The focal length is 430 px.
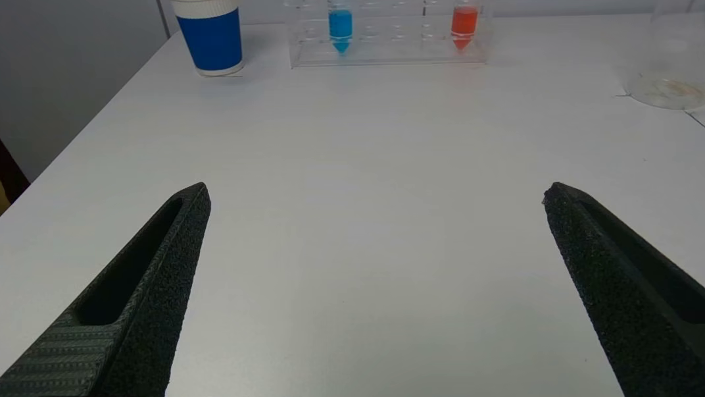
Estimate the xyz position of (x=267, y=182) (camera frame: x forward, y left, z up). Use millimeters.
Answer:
(352, 71, 14)

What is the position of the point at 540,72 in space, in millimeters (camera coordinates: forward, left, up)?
(502, -221, 148)

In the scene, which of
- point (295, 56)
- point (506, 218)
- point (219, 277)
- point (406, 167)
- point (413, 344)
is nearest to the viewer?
point (413, 344)

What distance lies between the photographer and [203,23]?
473mm

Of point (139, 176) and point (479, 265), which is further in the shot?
point (139, 176)

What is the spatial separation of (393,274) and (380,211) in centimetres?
6.2

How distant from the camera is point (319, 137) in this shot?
0.40 m

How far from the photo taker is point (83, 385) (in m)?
0.06

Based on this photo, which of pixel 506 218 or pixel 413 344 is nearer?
pixel 413 344

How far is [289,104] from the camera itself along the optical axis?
1.499 ft

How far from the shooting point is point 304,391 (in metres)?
0.21

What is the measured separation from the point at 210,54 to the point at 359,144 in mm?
239

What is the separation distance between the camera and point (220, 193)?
0.34m

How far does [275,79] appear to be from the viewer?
1.664ft

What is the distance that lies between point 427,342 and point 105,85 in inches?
31.03

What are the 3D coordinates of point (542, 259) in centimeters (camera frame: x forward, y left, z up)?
(27.8, -12.4, -4.0)

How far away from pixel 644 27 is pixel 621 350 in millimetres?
700

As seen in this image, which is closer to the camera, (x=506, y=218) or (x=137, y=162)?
(x=506, y=218)

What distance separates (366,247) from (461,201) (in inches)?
3.41

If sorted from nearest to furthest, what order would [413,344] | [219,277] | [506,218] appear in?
[413,344] < [219,277] < [506,218]

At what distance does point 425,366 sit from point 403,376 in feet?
0.04

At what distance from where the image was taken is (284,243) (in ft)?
0.97

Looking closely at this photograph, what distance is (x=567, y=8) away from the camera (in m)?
0.67
